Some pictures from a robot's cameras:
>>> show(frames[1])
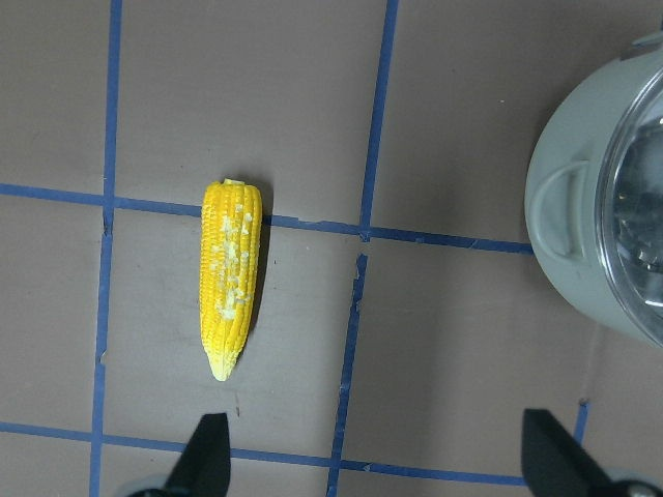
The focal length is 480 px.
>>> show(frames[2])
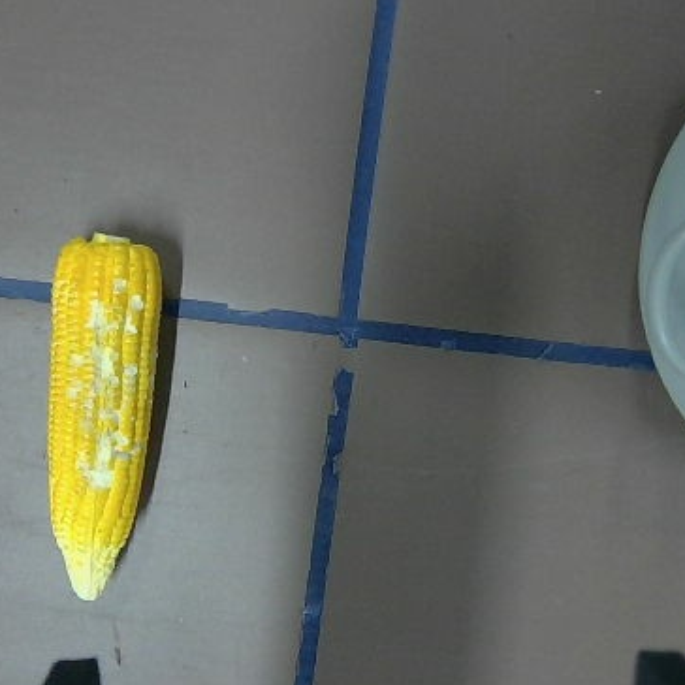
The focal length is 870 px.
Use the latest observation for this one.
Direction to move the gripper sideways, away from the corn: right.
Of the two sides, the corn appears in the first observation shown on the left.
